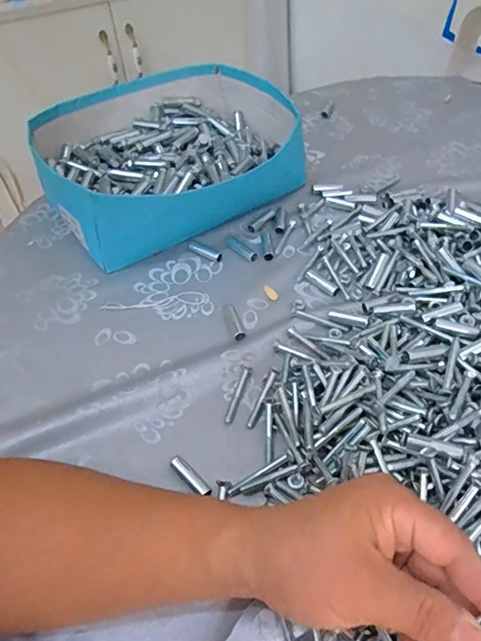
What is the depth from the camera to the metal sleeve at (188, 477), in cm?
35.7
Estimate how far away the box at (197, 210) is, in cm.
57.7
